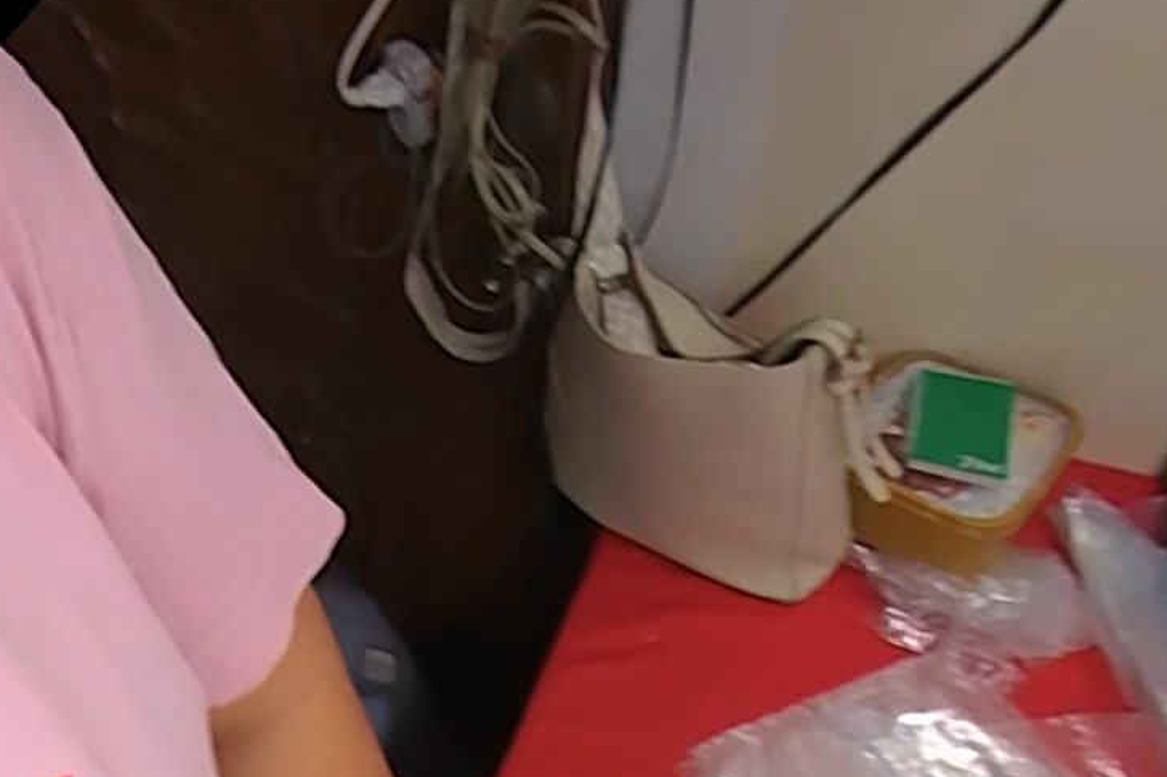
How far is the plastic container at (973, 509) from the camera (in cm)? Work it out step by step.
Endpoints: (871, 372), (1074, 452)
Physical span ≈ 17.5 cm
Apparent span = √((1074 − 871)² + (452 − 372)²) = 218 px
Focal length ≈ 1030 px
Depth = focal length × physical span ÷ apparent span = 1030 × 17.5 ÷ 218 = 82.7 cm
